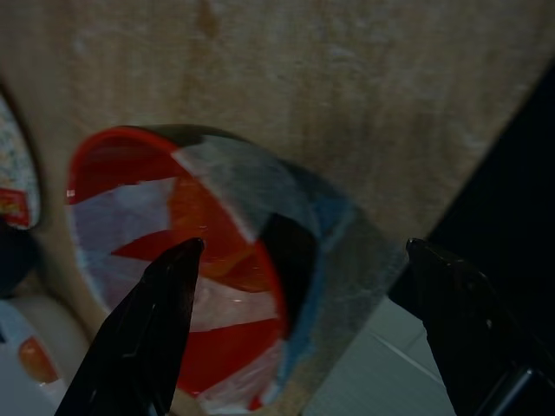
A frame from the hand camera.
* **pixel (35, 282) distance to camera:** 0.408 meters
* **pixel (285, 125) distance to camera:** 0.150 meters
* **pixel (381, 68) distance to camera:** 0.120 meters
